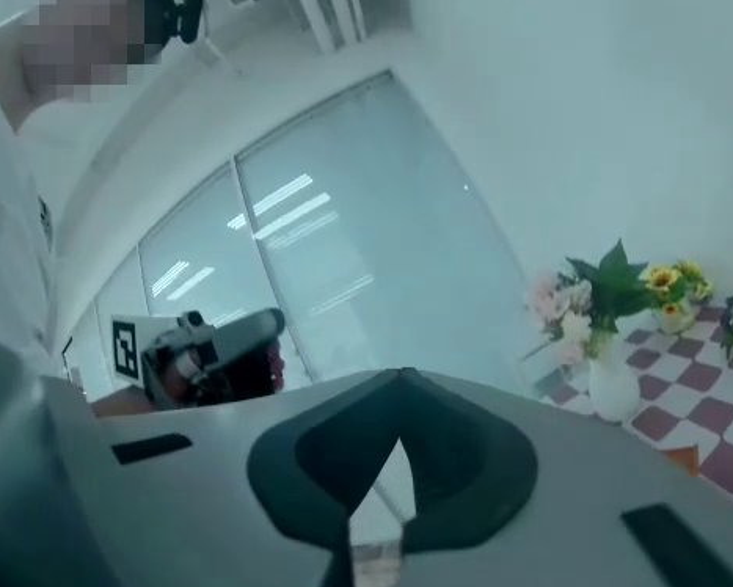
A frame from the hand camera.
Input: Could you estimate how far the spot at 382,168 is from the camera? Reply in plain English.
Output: Measured from the camera, the spot at 382,168 is 100.3cm away.
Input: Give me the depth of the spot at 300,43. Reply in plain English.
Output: The range from the camera to the spot at 300,43 is 103.8cm.
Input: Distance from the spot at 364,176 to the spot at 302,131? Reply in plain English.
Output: The spot at 302,131 and the spot at 364,176 sit about 47.6cm from each other.
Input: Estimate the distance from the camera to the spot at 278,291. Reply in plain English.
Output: In this image, the depth of the spot at 278,291 is roughly 115.0cm.
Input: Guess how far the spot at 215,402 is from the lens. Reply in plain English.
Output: The z-distance from the camera to the spot at 215,402 is 19.1cm.
